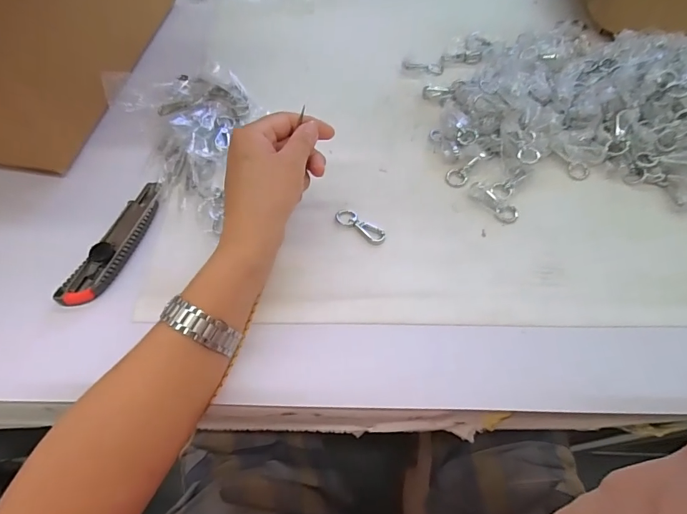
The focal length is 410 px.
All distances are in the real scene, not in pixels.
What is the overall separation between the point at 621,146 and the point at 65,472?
1.931 ft

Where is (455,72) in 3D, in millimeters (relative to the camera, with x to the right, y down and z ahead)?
(152, -251, 562)

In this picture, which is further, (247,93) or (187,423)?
(247,93)

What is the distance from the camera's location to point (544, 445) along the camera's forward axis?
49.0cm

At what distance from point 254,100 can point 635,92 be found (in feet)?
1.461

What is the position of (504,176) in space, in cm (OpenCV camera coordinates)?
(18.0, -9.0, 46.0)

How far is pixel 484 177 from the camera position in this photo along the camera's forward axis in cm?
46.0

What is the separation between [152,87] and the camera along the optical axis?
0.518 m

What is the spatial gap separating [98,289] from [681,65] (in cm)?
66.6

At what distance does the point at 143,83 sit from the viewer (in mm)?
517

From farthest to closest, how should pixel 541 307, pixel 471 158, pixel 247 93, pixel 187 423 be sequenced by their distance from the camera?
pixel 247 93 > pixel 471 158 > pixel 541 307 > pixel 187 423

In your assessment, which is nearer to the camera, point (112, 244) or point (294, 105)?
point (112, 244)

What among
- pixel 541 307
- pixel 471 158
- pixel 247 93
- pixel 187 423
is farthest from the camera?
pixel 247 93

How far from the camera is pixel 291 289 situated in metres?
0.402

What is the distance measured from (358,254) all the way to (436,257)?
79mm

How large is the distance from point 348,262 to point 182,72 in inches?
14.01

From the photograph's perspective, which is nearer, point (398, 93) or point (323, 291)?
point (323, 291)

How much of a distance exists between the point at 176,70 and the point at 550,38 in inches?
20.13

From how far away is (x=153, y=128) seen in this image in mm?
510

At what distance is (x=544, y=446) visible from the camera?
19.26 inches

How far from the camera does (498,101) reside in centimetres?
45.7

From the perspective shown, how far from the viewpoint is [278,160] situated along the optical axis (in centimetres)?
33.9

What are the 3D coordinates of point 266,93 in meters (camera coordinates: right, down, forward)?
(-0.099, -0.212, 0.534)
